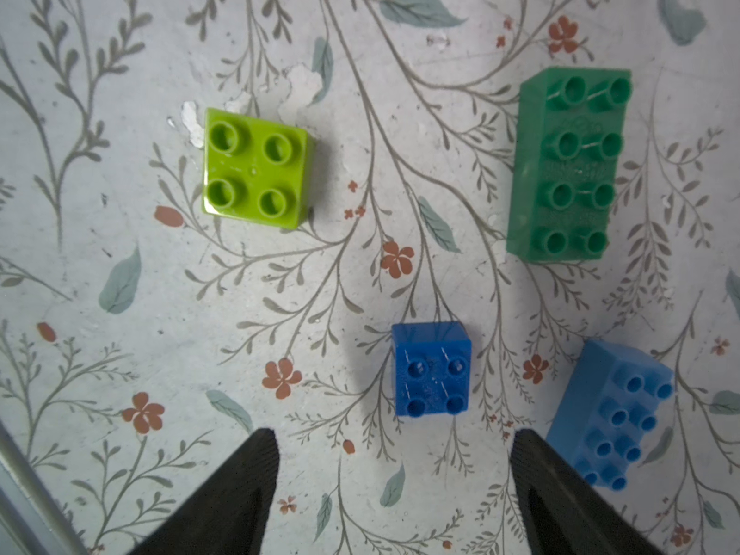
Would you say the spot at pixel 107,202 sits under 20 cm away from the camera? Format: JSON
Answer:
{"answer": true}
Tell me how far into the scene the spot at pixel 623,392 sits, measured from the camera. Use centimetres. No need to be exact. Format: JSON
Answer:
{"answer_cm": 13}
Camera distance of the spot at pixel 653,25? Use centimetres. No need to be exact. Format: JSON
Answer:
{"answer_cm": 11}
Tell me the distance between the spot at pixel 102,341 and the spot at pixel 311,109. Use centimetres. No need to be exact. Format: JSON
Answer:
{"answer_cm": 13}
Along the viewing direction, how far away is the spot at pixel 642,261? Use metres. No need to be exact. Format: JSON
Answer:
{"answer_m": 0.14}
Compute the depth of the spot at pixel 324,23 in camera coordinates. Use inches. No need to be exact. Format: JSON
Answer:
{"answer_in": 4}
